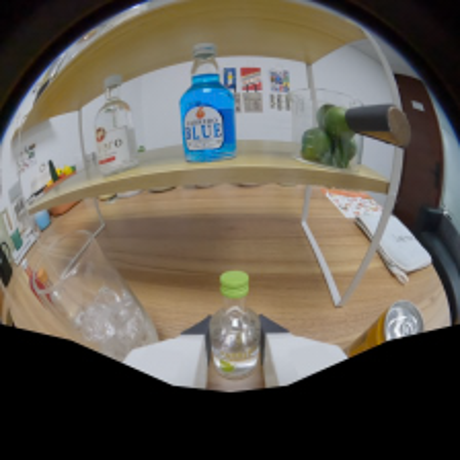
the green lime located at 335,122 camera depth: 8.3 cm
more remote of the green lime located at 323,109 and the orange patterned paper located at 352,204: The orange patterned paper
